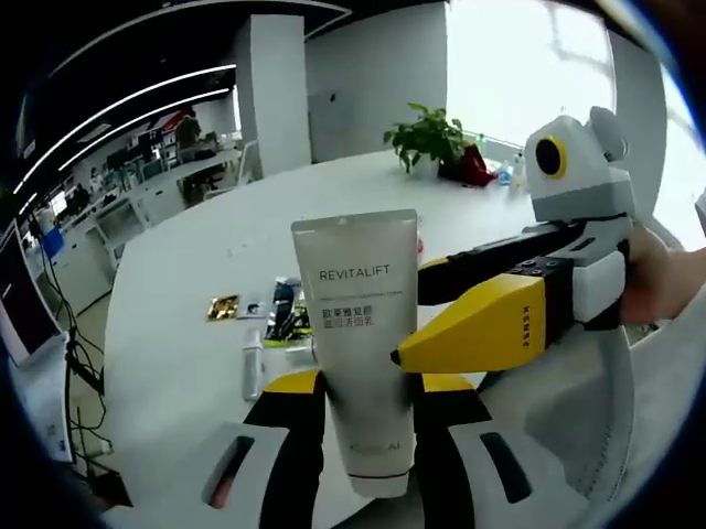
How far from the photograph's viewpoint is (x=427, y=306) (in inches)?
15.67

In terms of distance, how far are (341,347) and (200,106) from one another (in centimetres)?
674.8

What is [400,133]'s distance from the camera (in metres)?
0.92

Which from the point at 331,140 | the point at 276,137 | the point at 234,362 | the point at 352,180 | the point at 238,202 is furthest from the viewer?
the point at 331,140

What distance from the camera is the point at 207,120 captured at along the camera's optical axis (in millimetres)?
4210

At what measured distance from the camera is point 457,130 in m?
0.88

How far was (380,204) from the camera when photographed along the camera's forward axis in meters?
0.75

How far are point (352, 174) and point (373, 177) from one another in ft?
0.38

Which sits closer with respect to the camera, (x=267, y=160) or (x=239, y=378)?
(x=239, y=378)

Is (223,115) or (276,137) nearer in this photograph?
(276,137)

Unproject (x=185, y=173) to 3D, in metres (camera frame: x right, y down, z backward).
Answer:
(-1.746, -0.927, -1.771)

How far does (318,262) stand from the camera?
0.304 feet

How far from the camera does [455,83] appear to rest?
1753mm

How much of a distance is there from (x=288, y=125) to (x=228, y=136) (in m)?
3.02

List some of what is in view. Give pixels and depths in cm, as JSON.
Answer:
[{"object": "Revitalift tube", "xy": [355, 331], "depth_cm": 9.6}]

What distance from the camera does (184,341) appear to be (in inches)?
13.08

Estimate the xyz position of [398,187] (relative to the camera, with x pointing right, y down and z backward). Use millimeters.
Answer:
(162, -304, -881)

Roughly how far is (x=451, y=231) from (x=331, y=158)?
3445 mm
